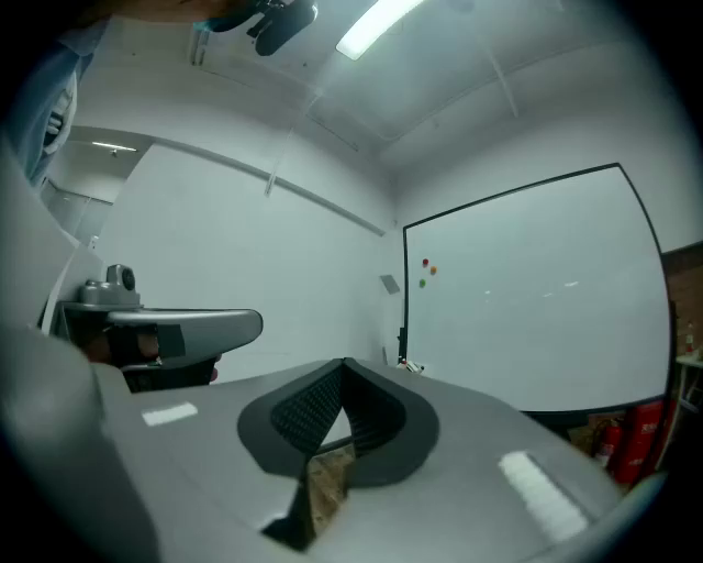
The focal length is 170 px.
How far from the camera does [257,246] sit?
0.970 meters

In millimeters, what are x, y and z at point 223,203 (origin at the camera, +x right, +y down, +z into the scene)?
(-820, -485, 854)

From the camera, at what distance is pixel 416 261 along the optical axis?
0.808m

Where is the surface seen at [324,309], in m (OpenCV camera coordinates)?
(-0.199, 0.219, 1.199)

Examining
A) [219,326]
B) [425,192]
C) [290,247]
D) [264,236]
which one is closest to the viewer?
[219,326]

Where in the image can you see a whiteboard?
(537, 296)

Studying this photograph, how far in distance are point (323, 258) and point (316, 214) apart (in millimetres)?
374

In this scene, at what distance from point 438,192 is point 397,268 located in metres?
0.893

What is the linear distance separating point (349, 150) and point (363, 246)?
44.65 inches

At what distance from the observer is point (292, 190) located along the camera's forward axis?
117.6 cm

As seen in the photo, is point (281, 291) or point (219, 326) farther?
point (281, 291)

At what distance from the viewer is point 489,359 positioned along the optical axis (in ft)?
1.574

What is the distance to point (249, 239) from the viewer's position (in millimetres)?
945

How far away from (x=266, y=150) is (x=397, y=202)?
1498mm

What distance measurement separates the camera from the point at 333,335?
1.208 meters

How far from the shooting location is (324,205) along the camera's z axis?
1347 mm

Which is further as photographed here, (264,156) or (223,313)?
(264,156)

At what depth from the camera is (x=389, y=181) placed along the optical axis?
191.4cm
